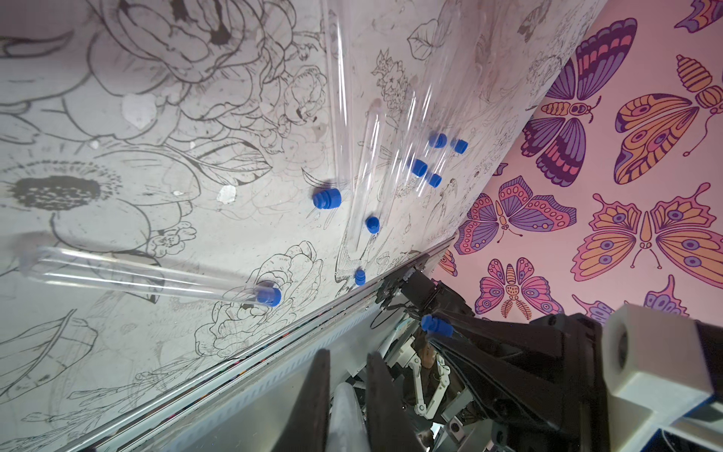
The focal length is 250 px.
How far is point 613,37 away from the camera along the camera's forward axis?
0.532 meters

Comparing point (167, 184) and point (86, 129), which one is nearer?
point (86, 129)

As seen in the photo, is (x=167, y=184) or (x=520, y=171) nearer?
(x=167, y=184)

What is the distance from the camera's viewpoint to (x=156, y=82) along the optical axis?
10.1 centimetres

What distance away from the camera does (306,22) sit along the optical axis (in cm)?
12.8

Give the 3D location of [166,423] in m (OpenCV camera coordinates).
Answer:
(-0.174, 0.181, 0.241)

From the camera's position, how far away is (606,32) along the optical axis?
537 mm

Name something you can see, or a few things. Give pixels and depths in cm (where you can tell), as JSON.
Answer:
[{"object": "table", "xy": [242, 118], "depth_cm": 13.2}, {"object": "clear test tube", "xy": [343, 411]}]

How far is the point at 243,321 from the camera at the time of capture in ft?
0.776

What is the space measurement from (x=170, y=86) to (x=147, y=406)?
0.239m

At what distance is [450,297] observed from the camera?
0.498 m

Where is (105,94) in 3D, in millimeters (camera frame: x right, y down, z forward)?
(-89, -44, 93)

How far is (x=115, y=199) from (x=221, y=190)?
0.046 metres

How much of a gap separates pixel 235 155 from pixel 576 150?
751mm

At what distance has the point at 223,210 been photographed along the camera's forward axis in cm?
15.5

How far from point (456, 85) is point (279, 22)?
213 mm

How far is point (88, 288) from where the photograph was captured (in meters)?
0.125

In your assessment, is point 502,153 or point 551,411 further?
point 502,153
